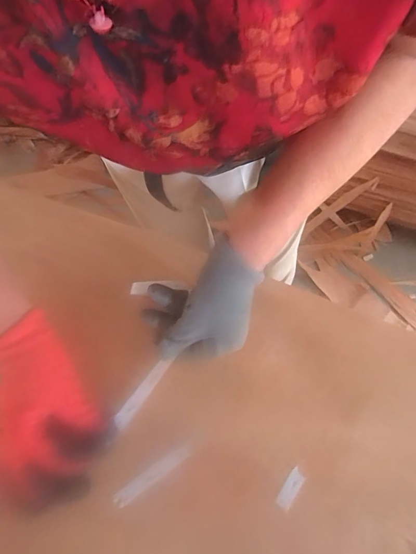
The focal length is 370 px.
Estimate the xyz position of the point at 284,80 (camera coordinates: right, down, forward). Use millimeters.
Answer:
(45, -117, 220)

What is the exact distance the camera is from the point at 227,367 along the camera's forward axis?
1.317ft

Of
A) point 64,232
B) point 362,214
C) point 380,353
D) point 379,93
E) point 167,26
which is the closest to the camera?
point 167,26

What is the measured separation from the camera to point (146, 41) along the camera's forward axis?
0.200 metres

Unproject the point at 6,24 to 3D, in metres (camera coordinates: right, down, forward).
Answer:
(-0.108, -0.136, 0.199)

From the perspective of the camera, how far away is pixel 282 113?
248mm

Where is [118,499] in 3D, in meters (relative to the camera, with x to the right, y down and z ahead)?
(-0.082, 0.203, 0.339)

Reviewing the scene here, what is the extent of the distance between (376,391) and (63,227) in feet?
1.363

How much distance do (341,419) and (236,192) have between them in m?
0.340

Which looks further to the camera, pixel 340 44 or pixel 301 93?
pixel 301 93

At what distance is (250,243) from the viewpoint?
1.076ft

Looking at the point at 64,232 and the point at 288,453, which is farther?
the point at 64,232

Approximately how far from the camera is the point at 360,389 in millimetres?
373

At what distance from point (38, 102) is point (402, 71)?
0.864 ft

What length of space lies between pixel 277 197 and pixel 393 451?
25.8 cm

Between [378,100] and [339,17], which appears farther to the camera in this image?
[378,100]

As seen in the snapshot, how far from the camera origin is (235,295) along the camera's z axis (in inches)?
13.35

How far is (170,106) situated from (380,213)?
1012 mm

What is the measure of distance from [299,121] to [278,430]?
28.0 cm

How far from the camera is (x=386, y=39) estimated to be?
20.3 centimetres

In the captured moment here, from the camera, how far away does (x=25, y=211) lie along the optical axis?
48.4cm

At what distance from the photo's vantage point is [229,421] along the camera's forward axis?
377mm

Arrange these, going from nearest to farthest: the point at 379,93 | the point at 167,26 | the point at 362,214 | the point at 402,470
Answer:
1. the point at 167,26
2. the point at 379,93
3. the point at 402,470
4. the point at 362,214
